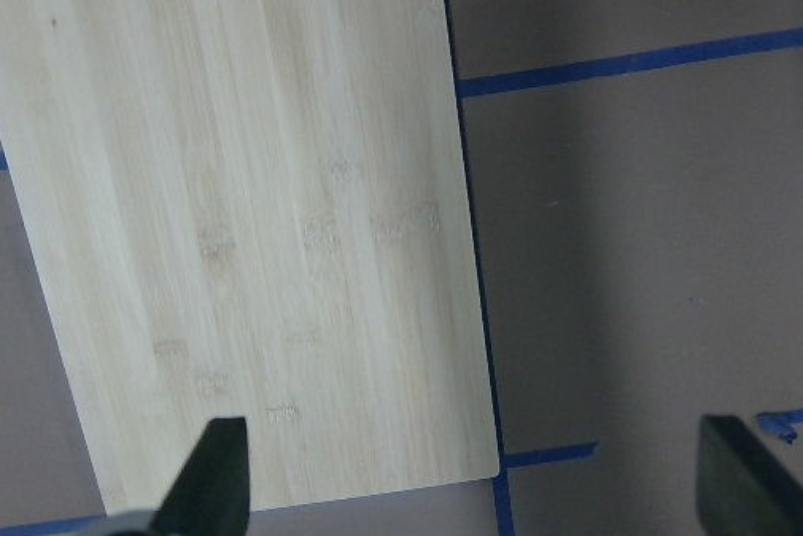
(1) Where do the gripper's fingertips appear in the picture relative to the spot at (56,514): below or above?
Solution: above
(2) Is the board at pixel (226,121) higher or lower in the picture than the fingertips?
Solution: higher
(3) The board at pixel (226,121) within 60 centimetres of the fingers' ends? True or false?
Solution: true
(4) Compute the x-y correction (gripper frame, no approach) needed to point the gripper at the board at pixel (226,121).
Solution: 11.0 centimetres to the left, 6.0 centimetres up
